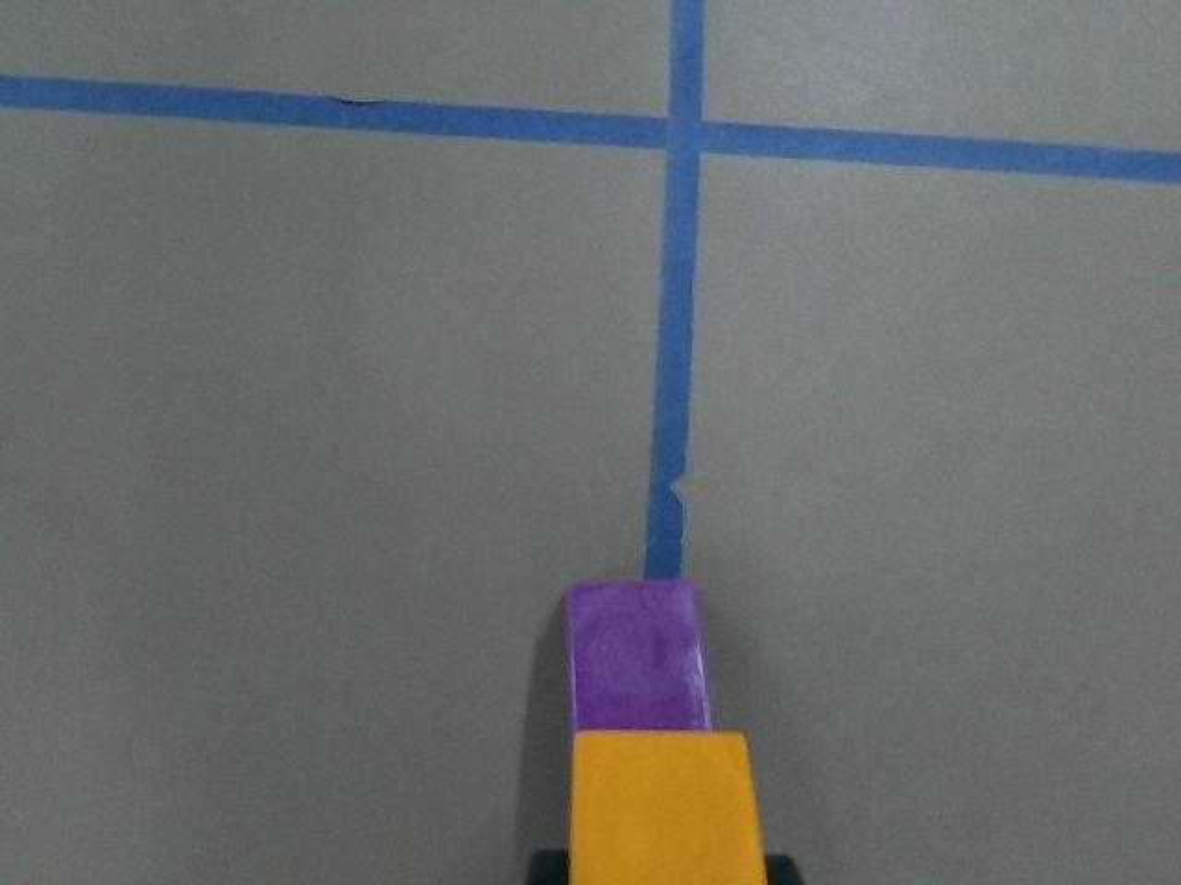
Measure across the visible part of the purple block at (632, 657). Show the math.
True span ≈ 3.0 cm
Endpoints: (569, 660), (702, 654)
Span in pixels = √((702 - 569)² + (660 - 654)²) = 133 px
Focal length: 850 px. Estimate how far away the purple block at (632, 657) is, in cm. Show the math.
Depth = focal length · true span / span in pixels = 850 · 3.0 / 133 = 19.2 cm
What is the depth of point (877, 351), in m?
0.24
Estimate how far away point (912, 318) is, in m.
0.24
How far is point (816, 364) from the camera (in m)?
0.24
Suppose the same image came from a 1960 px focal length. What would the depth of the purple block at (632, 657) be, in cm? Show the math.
Depth = focal length · true span / span in pixels = 1960 · 3.0 / 133 = 44.2 cm
